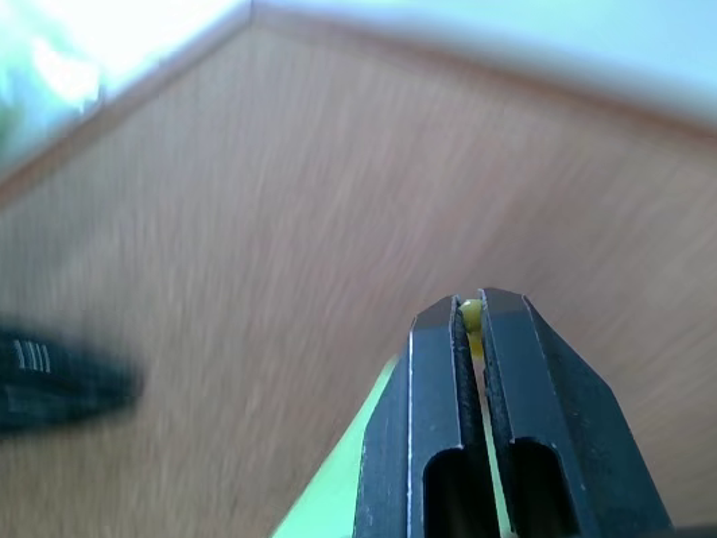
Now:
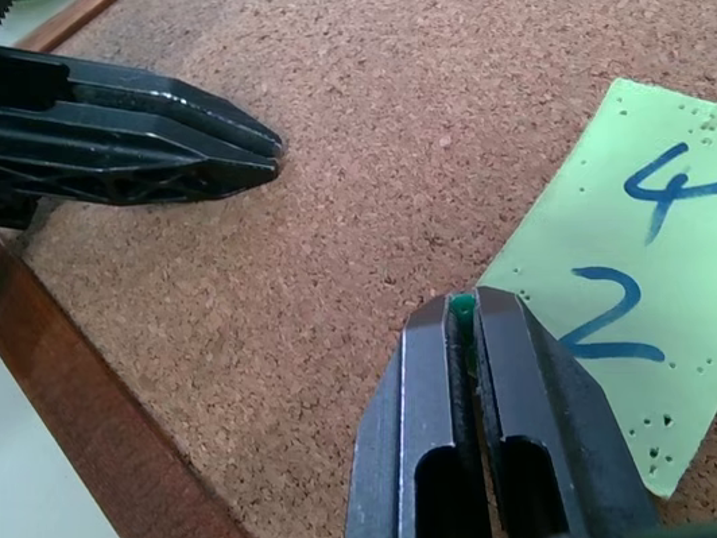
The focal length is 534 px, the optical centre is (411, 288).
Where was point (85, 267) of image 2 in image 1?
out of view
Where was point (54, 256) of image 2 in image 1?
out of view
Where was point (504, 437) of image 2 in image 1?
on the gripper
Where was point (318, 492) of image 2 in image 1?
out of view
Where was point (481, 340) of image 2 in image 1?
on the gripper
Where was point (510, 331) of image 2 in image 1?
on the gripper
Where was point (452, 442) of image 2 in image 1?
on the gripper
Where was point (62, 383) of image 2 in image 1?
out of view
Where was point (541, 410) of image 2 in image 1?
on the gripper
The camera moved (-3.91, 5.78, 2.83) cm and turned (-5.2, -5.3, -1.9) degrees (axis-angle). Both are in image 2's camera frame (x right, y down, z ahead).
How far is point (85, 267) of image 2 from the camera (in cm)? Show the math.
Match in image 1: out of view, so can't triangulate
Estimated depth ≈ 14.9 cm
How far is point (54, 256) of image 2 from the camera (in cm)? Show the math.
Match in image 1: out of view, so can't triangulate
Estimated depth ≈ 15.4 cm
